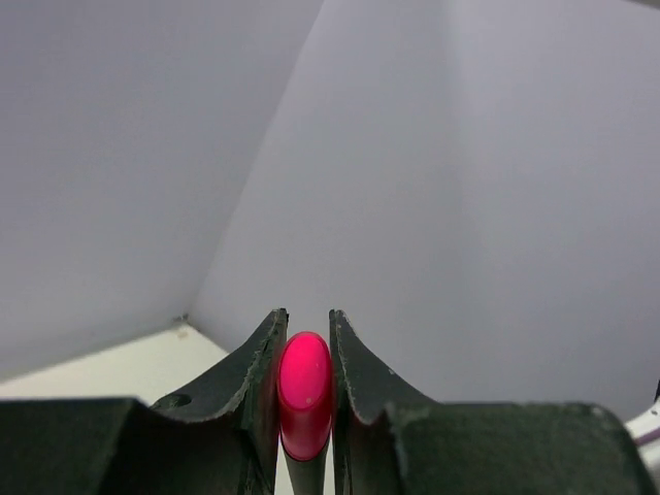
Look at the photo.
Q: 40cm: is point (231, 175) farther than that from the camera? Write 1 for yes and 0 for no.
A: 1
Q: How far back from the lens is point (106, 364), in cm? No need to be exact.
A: 69cm
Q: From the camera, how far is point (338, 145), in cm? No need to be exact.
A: 86cm
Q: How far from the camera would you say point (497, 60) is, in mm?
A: 746mm
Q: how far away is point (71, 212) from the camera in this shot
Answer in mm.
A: 563mm
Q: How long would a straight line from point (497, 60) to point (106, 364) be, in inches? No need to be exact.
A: 35in
